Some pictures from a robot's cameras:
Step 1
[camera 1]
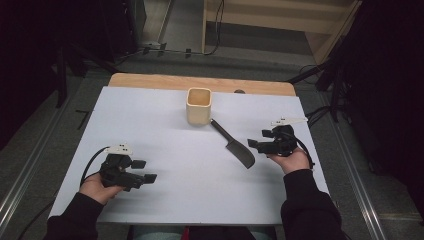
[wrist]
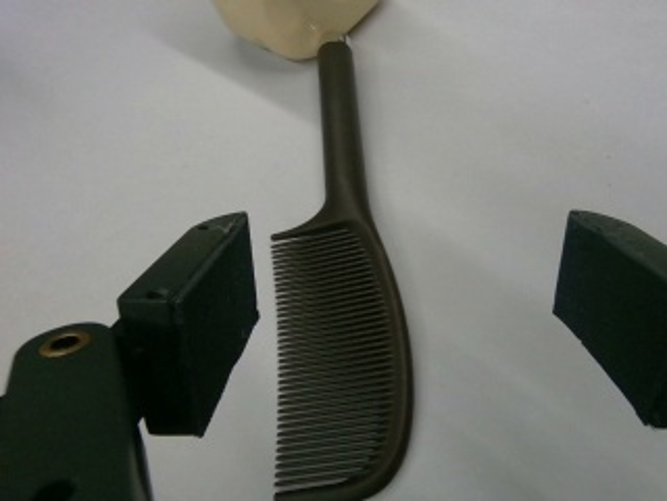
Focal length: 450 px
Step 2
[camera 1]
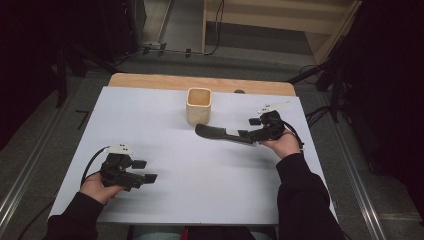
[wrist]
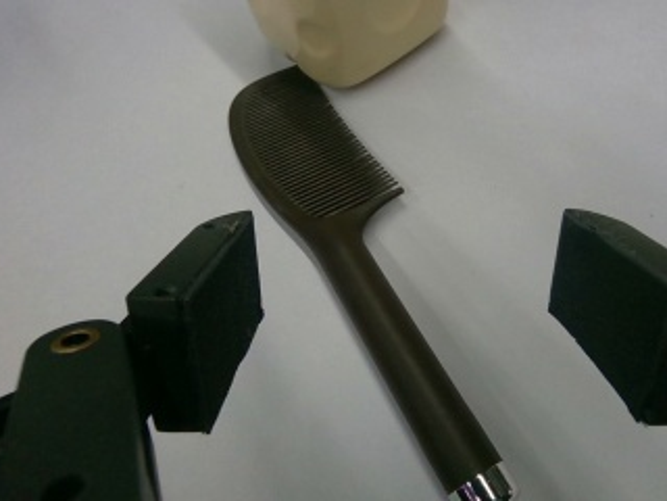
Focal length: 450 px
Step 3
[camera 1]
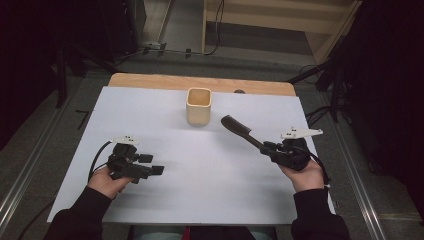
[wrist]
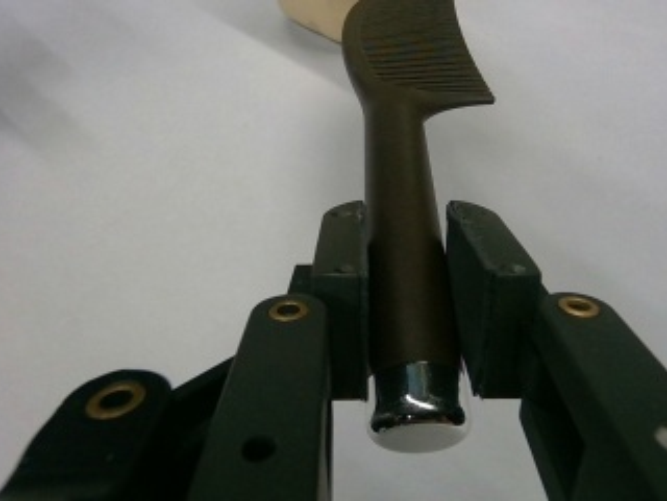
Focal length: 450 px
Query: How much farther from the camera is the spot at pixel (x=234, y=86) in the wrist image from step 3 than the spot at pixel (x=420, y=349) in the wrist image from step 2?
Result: 16 centimeters
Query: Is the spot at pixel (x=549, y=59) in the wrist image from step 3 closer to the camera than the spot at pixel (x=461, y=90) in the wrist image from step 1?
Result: no
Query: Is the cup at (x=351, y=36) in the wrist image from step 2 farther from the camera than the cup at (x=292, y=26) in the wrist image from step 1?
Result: no
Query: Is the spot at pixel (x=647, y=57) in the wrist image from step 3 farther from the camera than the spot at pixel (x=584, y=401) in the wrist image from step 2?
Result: yes
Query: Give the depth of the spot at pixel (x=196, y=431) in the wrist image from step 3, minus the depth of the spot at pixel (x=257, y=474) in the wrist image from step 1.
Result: -9 centimeters
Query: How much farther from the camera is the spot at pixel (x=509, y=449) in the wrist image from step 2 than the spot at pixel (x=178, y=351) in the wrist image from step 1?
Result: 6 centimeters
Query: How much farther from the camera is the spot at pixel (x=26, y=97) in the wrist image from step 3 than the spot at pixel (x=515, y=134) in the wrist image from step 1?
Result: 13 centimeters
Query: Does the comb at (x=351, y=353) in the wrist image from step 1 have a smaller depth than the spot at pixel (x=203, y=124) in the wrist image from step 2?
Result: yes
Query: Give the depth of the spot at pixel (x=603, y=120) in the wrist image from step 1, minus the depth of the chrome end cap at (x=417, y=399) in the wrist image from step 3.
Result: 12 centimeters
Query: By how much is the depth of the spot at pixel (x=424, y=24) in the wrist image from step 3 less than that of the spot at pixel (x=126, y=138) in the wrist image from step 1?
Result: 8 centimeters
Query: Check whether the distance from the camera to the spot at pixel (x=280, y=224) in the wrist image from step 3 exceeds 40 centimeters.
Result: no
